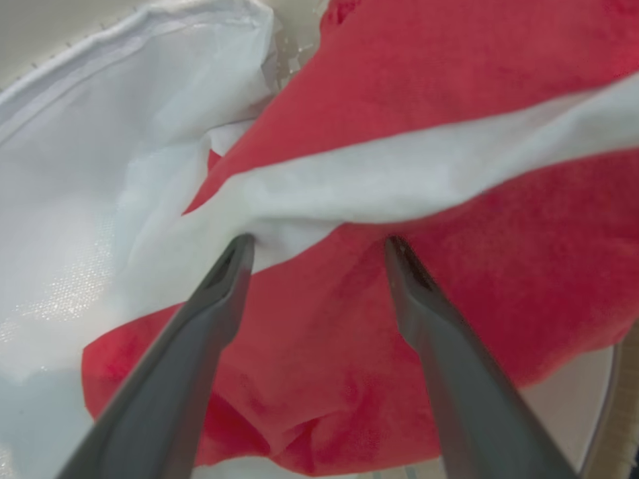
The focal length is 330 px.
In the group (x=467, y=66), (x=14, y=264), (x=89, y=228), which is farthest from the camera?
(x=89, y=228)

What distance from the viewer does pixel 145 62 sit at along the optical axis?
11.6 cm

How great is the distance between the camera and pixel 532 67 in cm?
7.4

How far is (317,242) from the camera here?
0.337 ft

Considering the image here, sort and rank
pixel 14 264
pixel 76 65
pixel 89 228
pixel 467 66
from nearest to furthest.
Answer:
1. pixel 467 66
2. pixel 76 65
3. pixel 14 264
4. pixel 89 228

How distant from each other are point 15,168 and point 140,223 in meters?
0.054

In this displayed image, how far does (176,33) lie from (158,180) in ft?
0.212

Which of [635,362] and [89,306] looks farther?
[89,306]

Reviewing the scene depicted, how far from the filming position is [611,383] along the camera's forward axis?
0.116 meters

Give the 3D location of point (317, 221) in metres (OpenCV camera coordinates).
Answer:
(0.000, -0.005, 0.097)

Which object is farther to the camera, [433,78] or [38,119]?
[38,119]

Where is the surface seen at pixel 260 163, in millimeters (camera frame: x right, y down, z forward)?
(-18, -23, 97)

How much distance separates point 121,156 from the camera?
13.7 centimetres

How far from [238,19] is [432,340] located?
12.5 centimetres

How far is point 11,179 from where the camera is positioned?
0.105 metres

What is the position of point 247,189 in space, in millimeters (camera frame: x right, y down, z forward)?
(-21, -15, 97)

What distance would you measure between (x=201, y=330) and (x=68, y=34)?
0.229m

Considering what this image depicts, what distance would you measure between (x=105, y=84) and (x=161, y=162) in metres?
0.043

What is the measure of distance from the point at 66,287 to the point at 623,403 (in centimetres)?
22.2

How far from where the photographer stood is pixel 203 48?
0.400 ft

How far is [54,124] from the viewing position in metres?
0.106

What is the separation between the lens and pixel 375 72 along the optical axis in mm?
84
